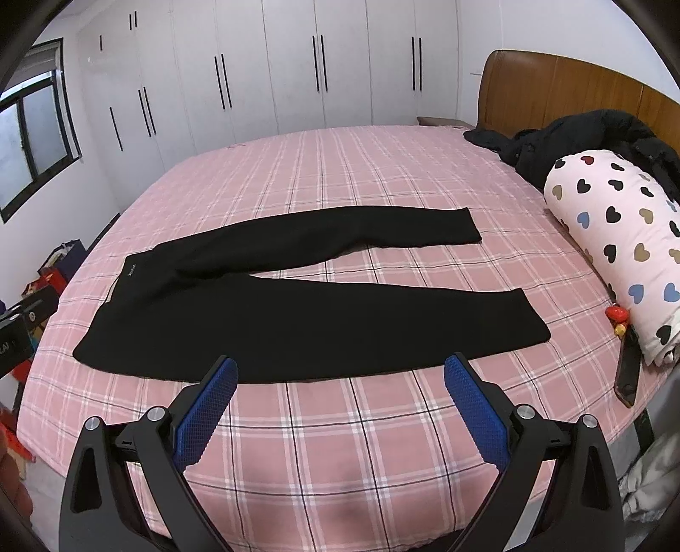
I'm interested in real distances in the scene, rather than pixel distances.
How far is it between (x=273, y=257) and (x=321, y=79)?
1.950 meters

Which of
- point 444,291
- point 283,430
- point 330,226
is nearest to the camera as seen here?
point 283,430

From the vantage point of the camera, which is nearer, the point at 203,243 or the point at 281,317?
the point at 281,317

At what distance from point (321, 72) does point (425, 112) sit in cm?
94.8

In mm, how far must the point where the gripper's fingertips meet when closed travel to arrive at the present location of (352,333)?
236

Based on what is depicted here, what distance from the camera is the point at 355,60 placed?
150.2 cm

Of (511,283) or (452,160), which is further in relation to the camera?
(452,160)

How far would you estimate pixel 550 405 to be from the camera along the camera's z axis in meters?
0.251

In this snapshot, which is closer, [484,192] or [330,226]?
[330,226]

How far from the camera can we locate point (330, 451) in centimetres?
25.7

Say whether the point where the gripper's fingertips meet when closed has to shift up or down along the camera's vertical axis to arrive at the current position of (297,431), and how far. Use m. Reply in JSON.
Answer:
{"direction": "down", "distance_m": 0.139}

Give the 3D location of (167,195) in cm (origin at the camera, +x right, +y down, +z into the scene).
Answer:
(-72.2, -37.1, 86.5)

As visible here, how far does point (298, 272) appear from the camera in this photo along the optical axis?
0.467 metres

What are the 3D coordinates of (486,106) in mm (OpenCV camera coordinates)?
(960, -1178, 1238)

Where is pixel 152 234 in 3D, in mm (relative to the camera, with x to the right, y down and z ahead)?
(-580, -153, 641)

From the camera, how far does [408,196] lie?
66.1 centimetres

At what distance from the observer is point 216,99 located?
5.193 feet

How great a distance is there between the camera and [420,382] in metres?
0.312

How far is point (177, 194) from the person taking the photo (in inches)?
33.41

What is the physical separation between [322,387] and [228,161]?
1136mm

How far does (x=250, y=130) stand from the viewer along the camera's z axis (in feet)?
6.037

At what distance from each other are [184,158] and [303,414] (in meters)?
2.499

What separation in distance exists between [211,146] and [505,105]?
2.282 m

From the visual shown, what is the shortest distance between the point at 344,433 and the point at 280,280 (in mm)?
272

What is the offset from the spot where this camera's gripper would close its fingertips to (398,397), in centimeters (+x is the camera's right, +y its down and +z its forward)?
(7.0, 10.5, 17.1)

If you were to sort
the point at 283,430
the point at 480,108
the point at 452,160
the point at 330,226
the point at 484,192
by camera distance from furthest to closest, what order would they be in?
the point at 480,108
the point at 452,160
the point at 484,192
the point at 330,226
the point at 283,430

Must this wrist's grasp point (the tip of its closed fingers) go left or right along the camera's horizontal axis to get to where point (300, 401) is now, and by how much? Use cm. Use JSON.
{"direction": "left", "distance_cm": 5.3}
